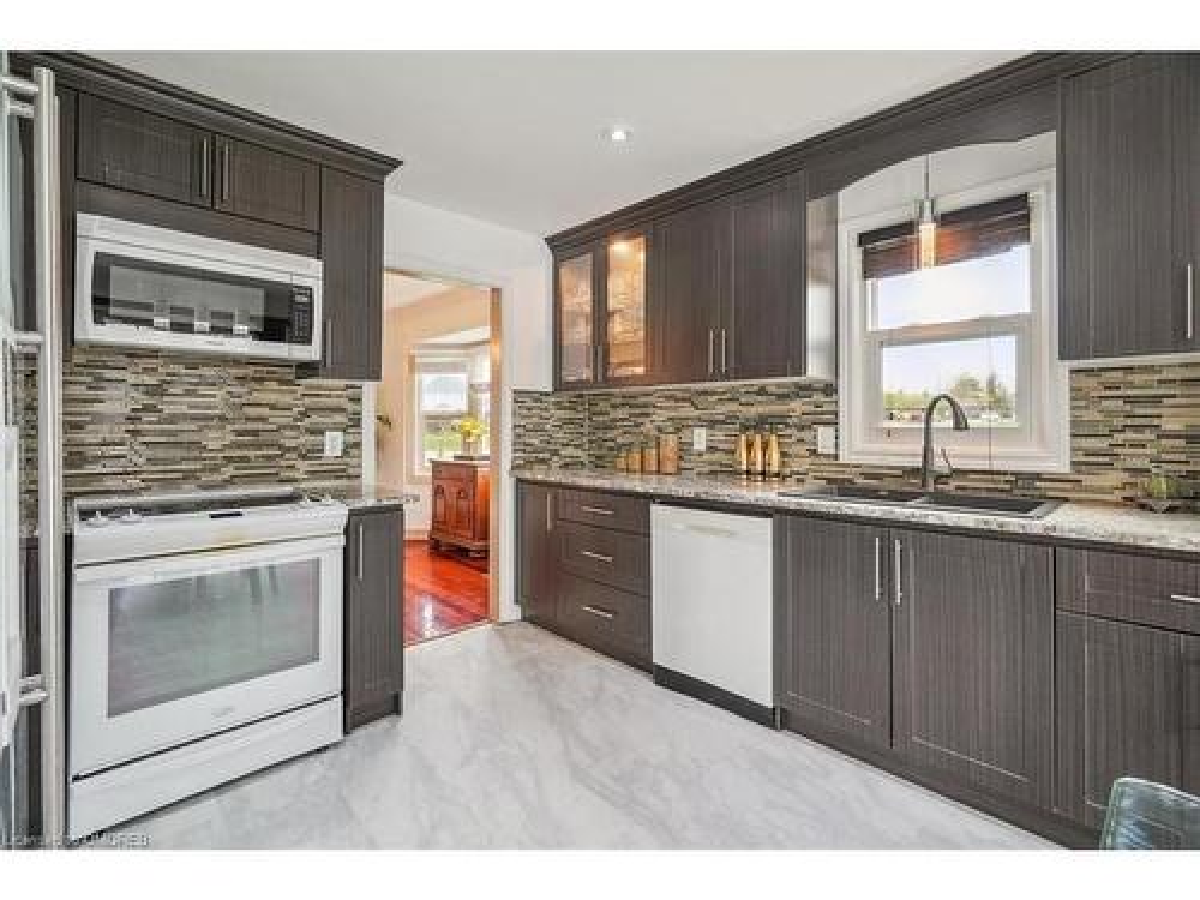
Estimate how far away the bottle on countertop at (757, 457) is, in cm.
320.2
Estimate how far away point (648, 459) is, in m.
3.734
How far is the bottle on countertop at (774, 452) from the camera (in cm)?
316.0
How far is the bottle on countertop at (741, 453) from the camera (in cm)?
325.8
